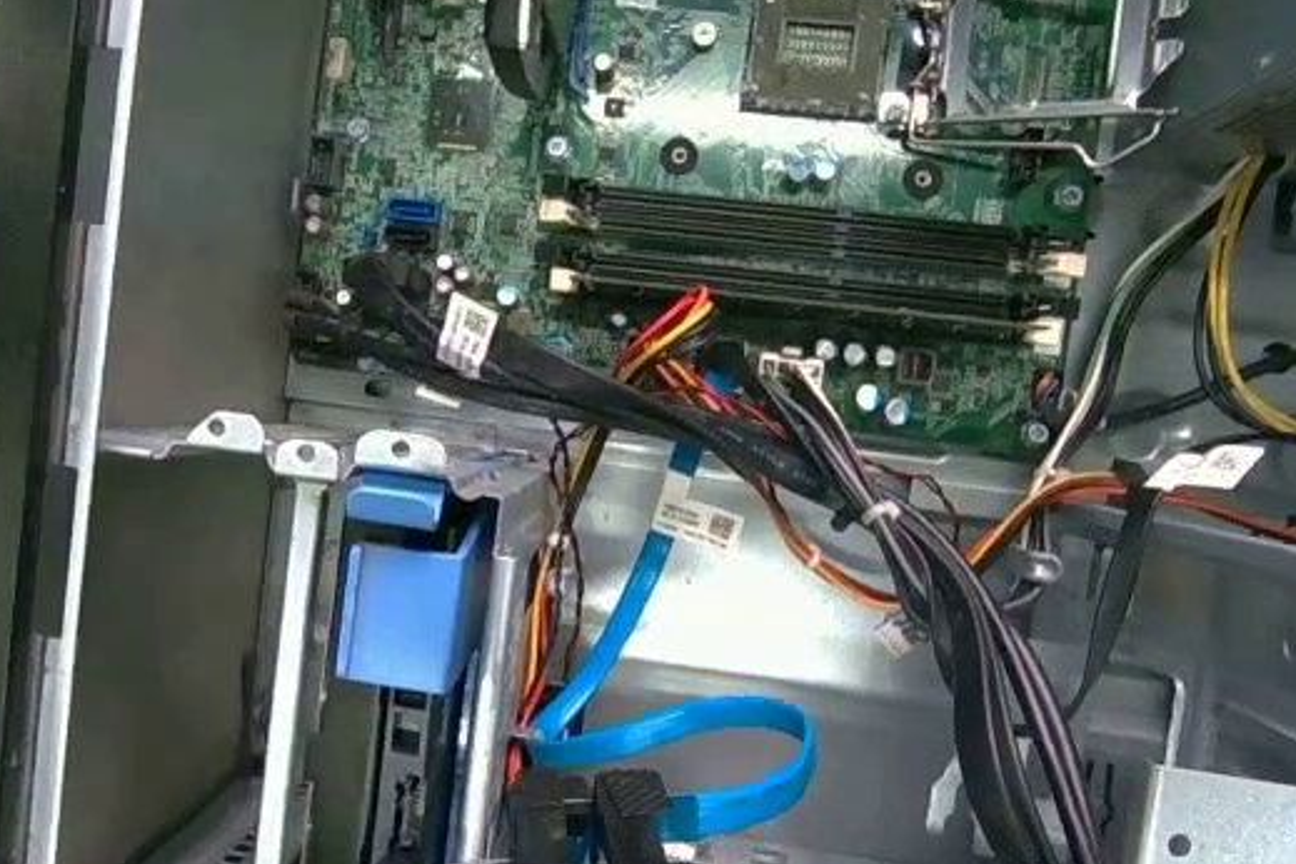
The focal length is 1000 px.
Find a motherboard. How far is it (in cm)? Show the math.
Location: (643, 63)
Opposite edges: (327, 29), (1100, 149)
Apparent size = √((1100 − 327)² + (149 − 29)²) = 782 px
True size ≈ 24.3 cm
Distance from the camera = focal length × true size / apparent size = 1000 × 24.3 / 782 = 31.1 cm
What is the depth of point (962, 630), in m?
0.233
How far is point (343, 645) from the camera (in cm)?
18.4
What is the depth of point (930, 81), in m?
0.297
